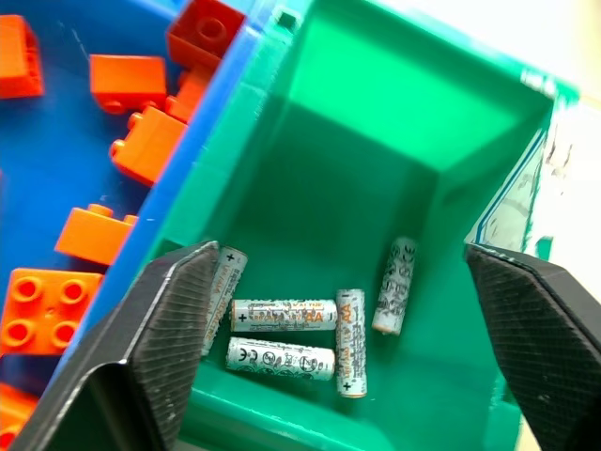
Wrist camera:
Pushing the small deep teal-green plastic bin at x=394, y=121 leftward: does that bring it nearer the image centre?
yes

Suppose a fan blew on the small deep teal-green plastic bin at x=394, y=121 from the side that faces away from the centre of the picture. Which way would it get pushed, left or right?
left

